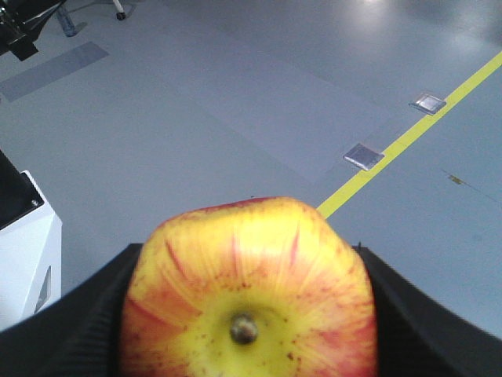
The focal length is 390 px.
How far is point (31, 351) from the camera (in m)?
0.066
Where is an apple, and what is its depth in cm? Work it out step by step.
Position in the image: (246, 288)
Edges: (129, 287), (370, 287)
Span in pixels = 370 − 129 = 241 px
True span ≈ 5.8 cm
Distance = focal length × true span ÷ span in pixels = 390 × 5.8 ÷ 241 = 9.4 cm
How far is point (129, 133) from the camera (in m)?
1.813
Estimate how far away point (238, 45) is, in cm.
226.3
